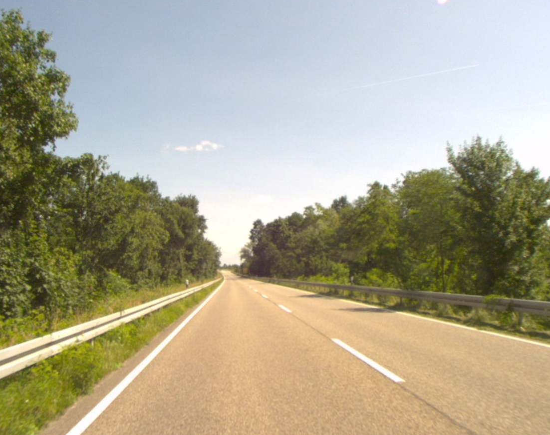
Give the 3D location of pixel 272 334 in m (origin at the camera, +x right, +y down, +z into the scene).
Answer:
(-0.17, 3.14, 11.80)

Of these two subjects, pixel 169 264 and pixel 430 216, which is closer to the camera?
pixel 430 216

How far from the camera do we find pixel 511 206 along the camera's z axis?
60.2ft

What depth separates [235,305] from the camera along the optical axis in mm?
22783

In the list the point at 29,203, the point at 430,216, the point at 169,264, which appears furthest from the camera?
the point at 169,264

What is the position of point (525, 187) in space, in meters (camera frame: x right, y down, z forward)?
(11.15, -1.18, 22.48)

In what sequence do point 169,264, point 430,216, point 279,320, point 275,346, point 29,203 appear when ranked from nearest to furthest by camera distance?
point 275,346
point 29,203
point 279,320
point 430,216
point 169,264

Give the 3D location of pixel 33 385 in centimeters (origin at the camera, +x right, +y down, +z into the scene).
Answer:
(-297, 203, 501)

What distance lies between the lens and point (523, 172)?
19.7m

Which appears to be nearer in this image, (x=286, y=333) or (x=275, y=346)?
(x=275, y=346)

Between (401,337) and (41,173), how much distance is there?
10.2 meters

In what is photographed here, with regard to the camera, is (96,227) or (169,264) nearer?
(96,227)

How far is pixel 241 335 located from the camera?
1167 centimetres

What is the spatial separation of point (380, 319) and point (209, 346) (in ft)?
23.5

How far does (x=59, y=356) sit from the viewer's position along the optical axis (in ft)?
19.3

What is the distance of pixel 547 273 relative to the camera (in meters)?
23.4

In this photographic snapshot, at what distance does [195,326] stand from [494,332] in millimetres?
8367

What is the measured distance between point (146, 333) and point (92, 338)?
9.43 feet

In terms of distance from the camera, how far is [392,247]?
30.6m

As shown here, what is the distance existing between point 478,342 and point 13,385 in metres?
9.32

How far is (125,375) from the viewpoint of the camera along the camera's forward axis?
23.8ft

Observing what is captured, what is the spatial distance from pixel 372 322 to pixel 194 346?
6.43m

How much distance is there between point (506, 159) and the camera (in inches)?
747
